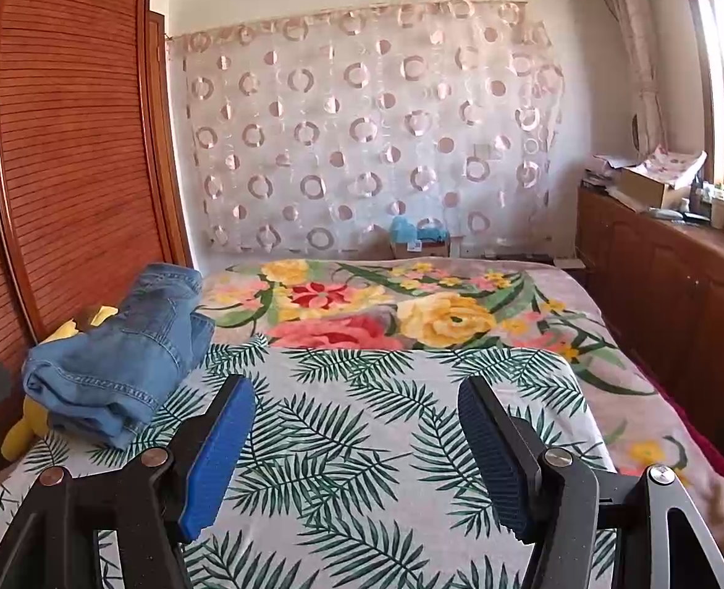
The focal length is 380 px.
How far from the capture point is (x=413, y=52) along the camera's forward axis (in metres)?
1.802

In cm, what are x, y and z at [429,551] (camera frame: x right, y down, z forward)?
(6.2, 23.7, 29.2)

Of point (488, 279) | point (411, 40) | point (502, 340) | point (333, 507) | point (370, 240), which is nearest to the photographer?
point (333, 507)

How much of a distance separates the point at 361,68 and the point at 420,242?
104.7 centimetres

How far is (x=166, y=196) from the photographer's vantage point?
1.292m

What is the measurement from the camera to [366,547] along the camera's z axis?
0.301m

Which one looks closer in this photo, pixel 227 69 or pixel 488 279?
pixel 488 279

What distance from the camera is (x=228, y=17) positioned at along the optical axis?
172.8 cm

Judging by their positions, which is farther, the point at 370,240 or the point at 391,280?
the point at 370,240

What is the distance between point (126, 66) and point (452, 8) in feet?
5.570

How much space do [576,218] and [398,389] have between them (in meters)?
2.169

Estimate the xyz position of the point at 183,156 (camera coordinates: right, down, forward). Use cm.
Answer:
(-113.3, -87.2, 214.2)

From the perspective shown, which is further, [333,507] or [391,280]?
[391,280]

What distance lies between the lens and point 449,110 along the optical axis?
1.940 m

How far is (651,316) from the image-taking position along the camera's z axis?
1.366 m

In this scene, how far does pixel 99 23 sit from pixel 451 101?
177.4cm

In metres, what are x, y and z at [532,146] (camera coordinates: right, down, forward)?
(0.991, -0.852, 1.952)

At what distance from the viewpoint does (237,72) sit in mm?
1894

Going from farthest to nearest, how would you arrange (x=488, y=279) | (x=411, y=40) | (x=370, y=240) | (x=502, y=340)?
(x=370, y=240)
(x=411, y=40)
(x=488, y=279)
(x=502, y=340)

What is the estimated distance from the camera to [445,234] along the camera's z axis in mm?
2153

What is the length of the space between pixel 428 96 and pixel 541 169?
787 millimetres

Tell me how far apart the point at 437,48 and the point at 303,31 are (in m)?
0.759

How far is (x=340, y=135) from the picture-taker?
2.051m
